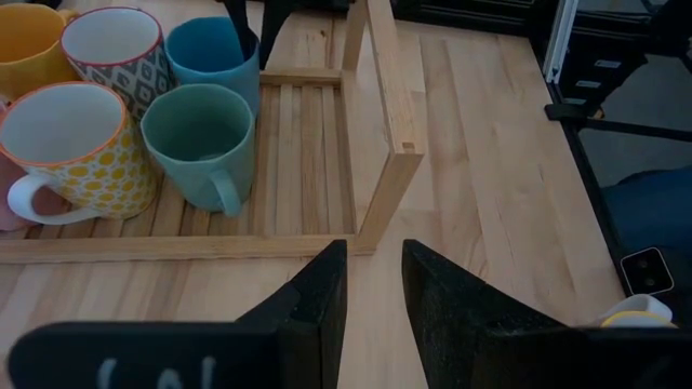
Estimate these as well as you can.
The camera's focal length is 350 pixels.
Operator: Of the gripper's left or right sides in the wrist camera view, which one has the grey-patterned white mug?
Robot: Left.
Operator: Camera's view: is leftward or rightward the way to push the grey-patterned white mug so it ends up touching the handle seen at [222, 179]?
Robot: Rightward.
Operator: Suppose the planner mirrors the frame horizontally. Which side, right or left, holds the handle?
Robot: Right.
